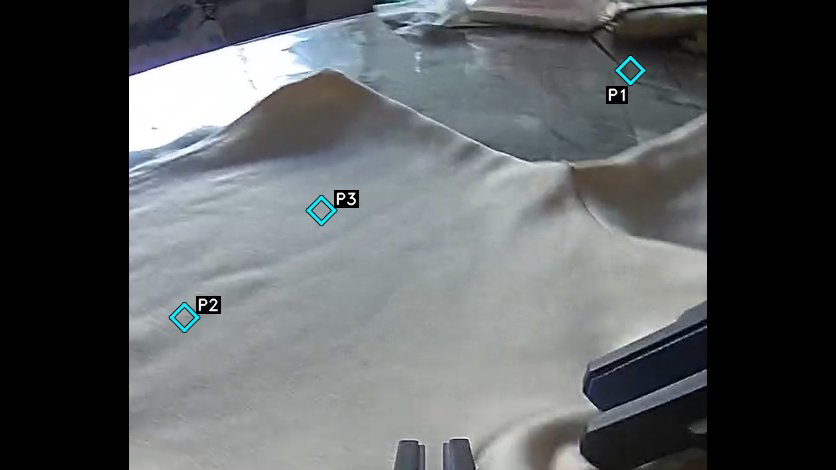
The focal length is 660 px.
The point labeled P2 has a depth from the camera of 24.7 centimetres.
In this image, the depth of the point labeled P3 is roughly 31.4 centimetres.
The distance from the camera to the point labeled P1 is 49.2 centimetres.
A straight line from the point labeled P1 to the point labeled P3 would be 30.2 centimetres long.
